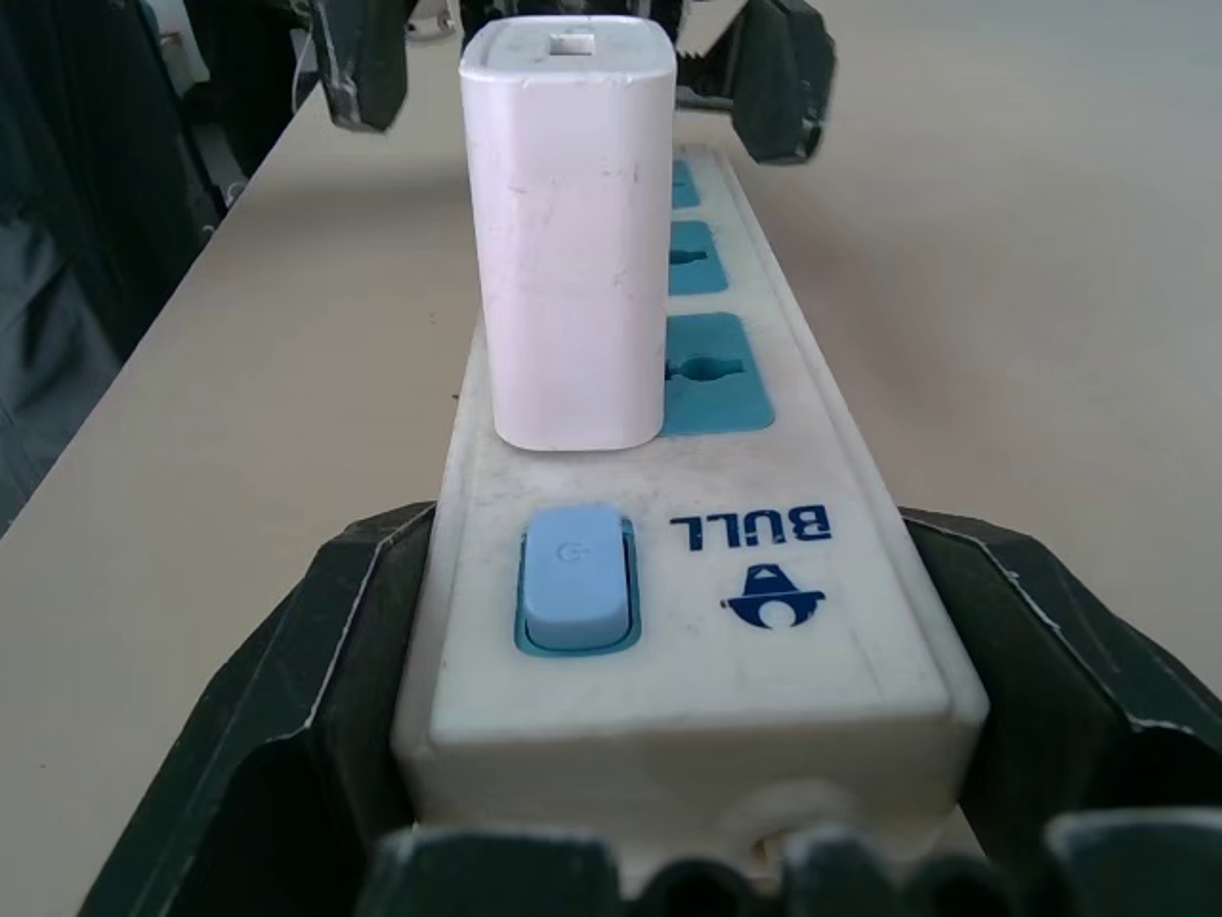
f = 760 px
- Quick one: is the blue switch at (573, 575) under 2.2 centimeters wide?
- Yep.
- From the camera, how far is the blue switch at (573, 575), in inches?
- Roughly 3.0 inches.
